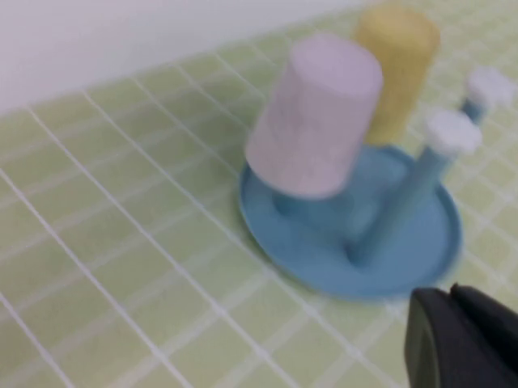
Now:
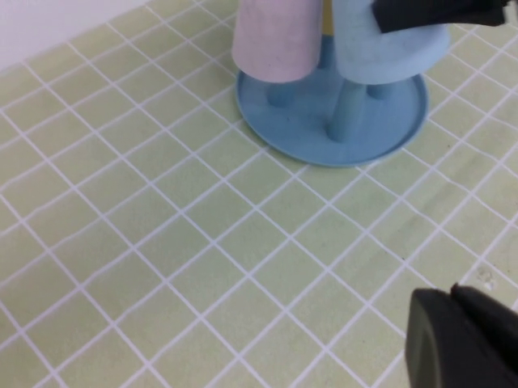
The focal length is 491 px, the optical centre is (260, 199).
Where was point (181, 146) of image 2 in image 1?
[165, 257]
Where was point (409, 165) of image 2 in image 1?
hidden
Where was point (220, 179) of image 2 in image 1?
[213, 307]
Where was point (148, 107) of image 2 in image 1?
[127, 201]
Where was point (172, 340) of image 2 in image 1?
out of view
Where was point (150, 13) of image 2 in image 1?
[139, 89]
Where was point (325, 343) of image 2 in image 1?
out of view
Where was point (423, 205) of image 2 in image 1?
hidden
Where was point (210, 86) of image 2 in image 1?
[205, 182]
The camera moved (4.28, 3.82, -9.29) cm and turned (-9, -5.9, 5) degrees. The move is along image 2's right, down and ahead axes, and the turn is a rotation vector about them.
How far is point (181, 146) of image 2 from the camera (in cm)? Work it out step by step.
In image 1: (165, 257)
Lens distortion: small
Corrected for the turn = (165, 257) rotated by (9, 5.9, -5) degrees = (219, 185)
Shift in y = 185 − 146 = 39 px
Pixels from centre = 185 − 199 = -14 px
Depth = (focal length × move down − pixels from centre × move ahead) ÷ shift = (491 × 3.82 − (-14) × (-9.29)) ÷ 39 = (1875.62 − 130.06) ÷ 39 = 1745.56 ÷ 39 = 44.8 cm
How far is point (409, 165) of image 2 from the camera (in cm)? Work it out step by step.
In image 1: hidden, so can't triangulate
Depth ≈ 45.4 cm
